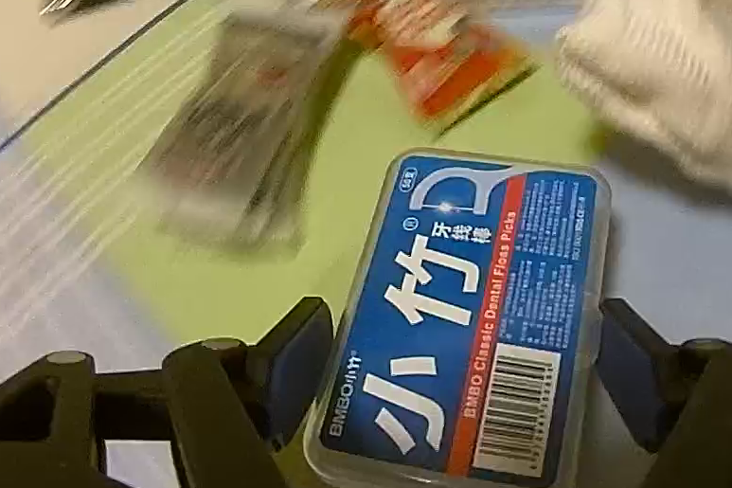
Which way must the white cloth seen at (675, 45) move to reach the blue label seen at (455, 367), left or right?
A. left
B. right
A

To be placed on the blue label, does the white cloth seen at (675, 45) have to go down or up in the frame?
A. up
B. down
B

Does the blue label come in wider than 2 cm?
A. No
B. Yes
B

